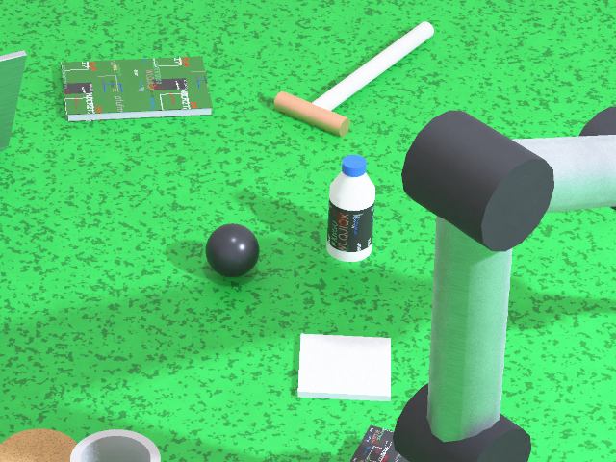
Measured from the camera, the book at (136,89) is 3.00 m away.
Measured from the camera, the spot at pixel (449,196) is 1.99 m away.
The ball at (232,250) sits 2.63 m from the camera.
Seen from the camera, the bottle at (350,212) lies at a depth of 2.67 m.
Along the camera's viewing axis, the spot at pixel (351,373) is 2.52 m out.
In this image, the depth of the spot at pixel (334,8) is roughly 3.23 m.
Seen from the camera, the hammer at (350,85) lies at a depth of 3.01 m.
